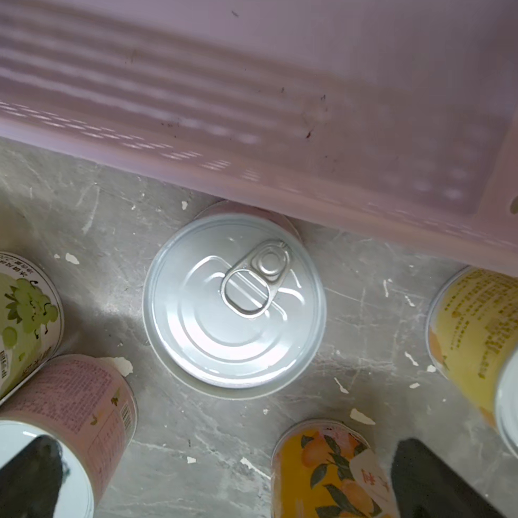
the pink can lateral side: left
